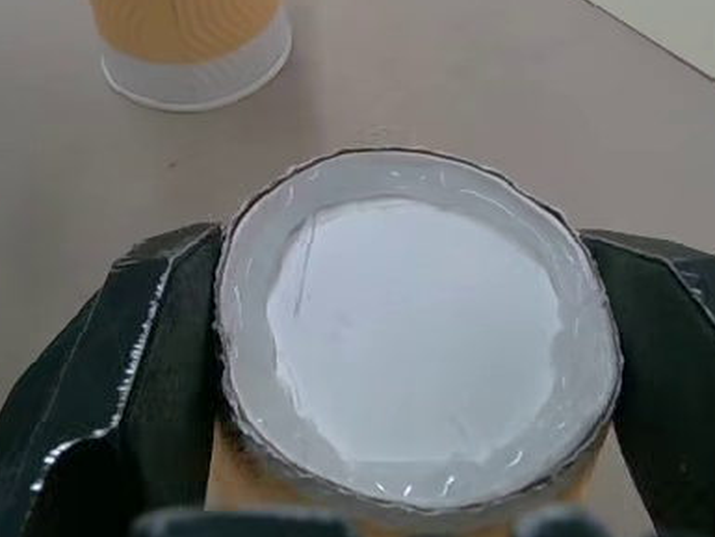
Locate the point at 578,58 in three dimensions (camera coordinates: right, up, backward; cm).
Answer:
(8.5, 8.1, -27.8)

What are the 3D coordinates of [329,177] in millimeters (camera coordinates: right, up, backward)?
(-4, 13, -103)

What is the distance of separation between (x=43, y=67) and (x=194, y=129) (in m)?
0.073

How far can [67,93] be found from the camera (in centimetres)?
26.5

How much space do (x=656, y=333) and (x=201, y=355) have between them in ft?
0.165

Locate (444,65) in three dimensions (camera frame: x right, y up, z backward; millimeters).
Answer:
(33, 77, -274)

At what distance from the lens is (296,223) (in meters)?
0.098

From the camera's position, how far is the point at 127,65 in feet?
0.810

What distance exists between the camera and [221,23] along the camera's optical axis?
234 millimetres

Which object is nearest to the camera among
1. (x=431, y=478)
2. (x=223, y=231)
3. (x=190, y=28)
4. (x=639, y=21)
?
(x=431, y=478)

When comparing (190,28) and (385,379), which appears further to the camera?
(190,28)

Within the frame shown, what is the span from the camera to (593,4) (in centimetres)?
30.0

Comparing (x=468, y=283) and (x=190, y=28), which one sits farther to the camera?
(x=190, y=28)

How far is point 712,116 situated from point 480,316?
21.0cm

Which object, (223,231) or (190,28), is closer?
(223,231)

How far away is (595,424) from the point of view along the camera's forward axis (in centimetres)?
8.1

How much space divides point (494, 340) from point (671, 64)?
0.756 ft

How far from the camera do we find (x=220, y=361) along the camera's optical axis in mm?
86

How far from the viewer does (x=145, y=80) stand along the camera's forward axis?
0.250 metres

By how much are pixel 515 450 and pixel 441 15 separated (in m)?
0.249

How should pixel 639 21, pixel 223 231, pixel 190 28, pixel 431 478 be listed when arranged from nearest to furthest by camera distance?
1. pixel 431 478
2. pixel 223 231
3. pixel 190 28
4. pixel 639 21

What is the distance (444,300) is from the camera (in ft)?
0.304

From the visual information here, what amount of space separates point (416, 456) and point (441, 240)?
0.099ft
